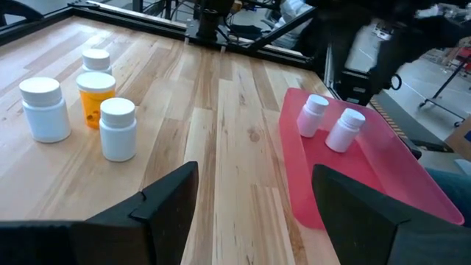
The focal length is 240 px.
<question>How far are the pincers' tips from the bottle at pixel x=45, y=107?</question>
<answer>It measures 279 millimetres.</answer>
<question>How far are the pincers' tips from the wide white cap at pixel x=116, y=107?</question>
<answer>It measures 221 millimetres.</answer>
